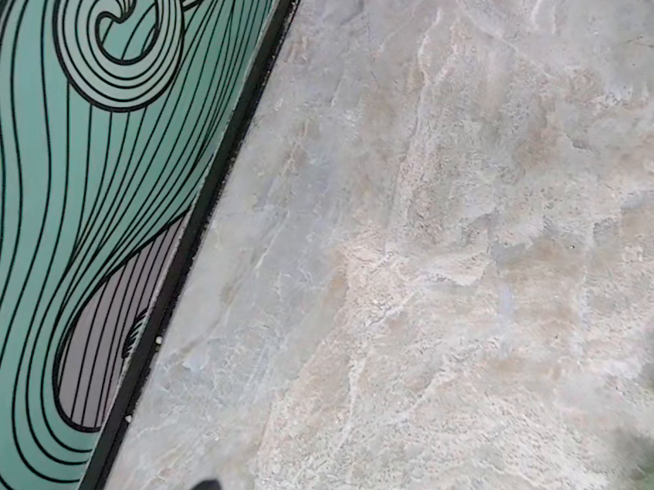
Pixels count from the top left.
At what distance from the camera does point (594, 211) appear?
It's roughly 0.324 m from the lens.
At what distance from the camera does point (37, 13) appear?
It's roughly 0.334 m from the lens.
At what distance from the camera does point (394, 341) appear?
It's roughly 0.342 m from the lens.
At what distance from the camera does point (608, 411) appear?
It's roughly 0.286 m from the lens.
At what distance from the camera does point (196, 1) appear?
It's roughly 0.436 m from the lens.
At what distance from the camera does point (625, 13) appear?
It's roughly 0.361 m from the lens.
